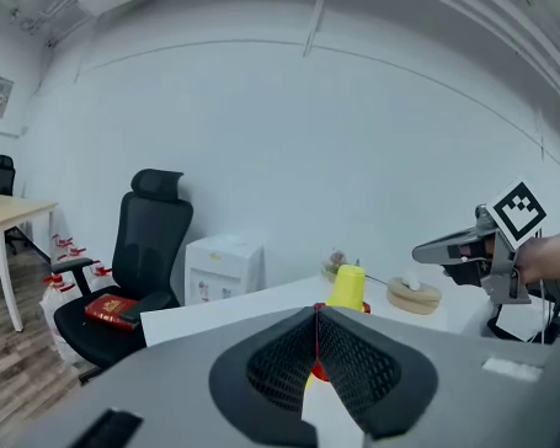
The surface at column 316, row 211 is at a depth of 1044 mm.
The nearer to the camera, of the yellow cup seen at column 348, row 287 and the surface at column 223, row 300, is the yellow cup seen at column 348, row 287.
The camera sees the surface at column 320, row 172 at a depth of 1018 mm.
Seen from the camera, the surface at column 293, row 57 lies at a depth of 965 mm.
